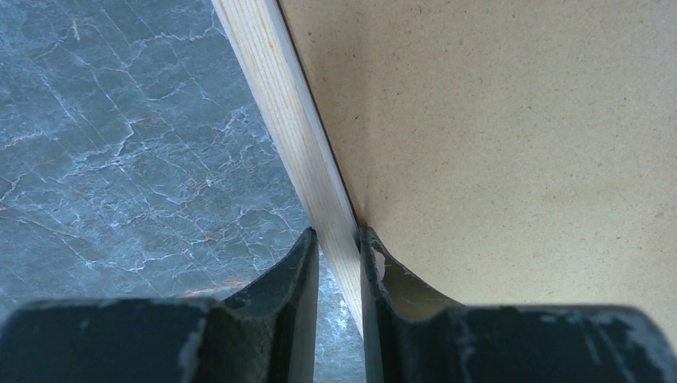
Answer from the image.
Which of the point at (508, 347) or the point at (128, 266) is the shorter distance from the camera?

The point at (508, 347).

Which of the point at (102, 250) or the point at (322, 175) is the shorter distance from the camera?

The point at (322, 175).

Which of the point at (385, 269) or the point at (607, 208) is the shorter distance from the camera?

The point at (385, 269).

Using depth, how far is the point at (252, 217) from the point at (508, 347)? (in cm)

14.5 centimeters.

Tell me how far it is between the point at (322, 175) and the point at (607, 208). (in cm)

12.4 centimeters.

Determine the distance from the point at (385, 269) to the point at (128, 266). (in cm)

16.2 centimeters.

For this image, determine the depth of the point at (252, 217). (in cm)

16.4 centimeters.

